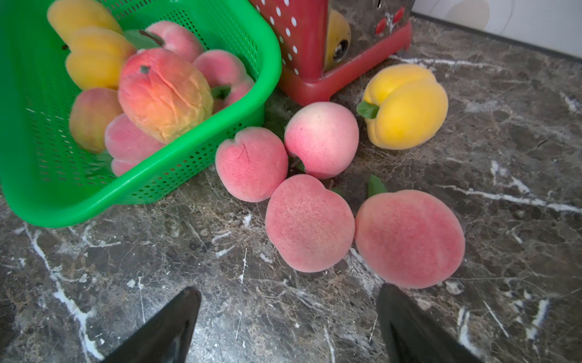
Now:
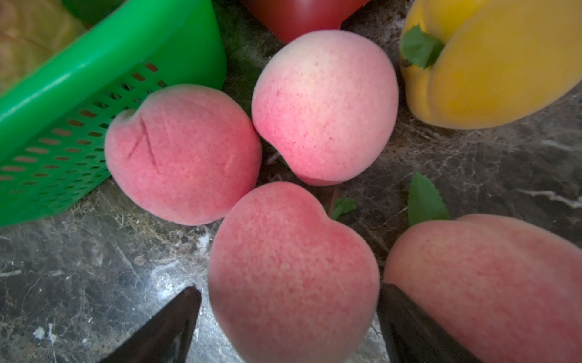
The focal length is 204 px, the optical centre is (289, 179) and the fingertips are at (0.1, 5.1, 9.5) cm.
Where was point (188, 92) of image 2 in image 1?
[258, 130]
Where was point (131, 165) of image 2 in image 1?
[238, 162]
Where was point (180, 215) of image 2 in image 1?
[252, 190]
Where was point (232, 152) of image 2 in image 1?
[279, 158]
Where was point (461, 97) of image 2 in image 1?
[390, 132]
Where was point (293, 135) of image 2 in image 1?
[308, 148]
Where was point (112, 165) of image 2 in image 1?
[226, 163]
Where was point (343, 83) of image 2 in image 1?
[330, 125]
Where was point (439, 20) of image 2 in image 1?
[376, 97]
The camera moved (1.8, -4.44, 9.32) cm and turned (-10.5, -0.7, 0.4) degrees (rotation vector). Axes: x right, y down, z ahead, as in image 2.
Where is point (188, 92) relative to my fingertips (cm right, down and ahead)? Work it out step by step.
Same point in image 1: (258, 130)
Lens distortion: small
Corrected for the turn = (258, 130) rotated by (10.5, 0.7, -0.4) degrees = (258, 89)
Disparity in x = 258 - 188 = 70 px
Pixels from centre = 258 - 289 = -31 px
Depth = (focal length * move right - pixels from centre * move ahead) / disparity = (204 * 1.8 - (-31) * 9.32) / 70 = (367.2 - (-288.92)) / 70 = 656.12 / 70 = 9.4 cm
Right of the camera ≈ -4.6 cm
Down from the camera ≈ -3.7 cm
From the fingertips = (right, down, depth) - fingertips = (-4.6, -3.7, 9.4) - (0.1, 5.1, 9.5) = (-4.7, -8.8, -0.1) cm
Between the fingers? no
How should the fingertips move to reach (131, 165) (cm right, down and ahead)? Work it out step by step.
Same point in image 1: (238, 162)
Lens distortion: small
Corrected for the turn = (238, 162) rotated by (10.5, 0.7, -0.4) degrees = (239, 124)
Disparity in x = 239 - 131 = 108 px
Pixels from centre = 239 - 289 = -50 px
Depth = (focal length * move right - pixels from centre * move ahead) / disparity = (204 * 1.8 - (-50) * 9.32) / 108 = (367.2 - (-466)) / 108 = 833.2 / 108 = 7.7 cm
Right of the camera = (x - centre x) * depth / focal length = (131 - 289) * 7.7 / 204 = -6.0 cm
Down from the camera = (y - centre y) * depth / focal length = (165 - 179) * 7.7 / 204 = -0.5 cm
From the fingertips = (right, down, depth) - fingertips = (-6.0, -0.5, 7.7) - (0.1, 5.1, 9.5) = (-6.1, -5.6, -1.8) cm
Between the fingers? no
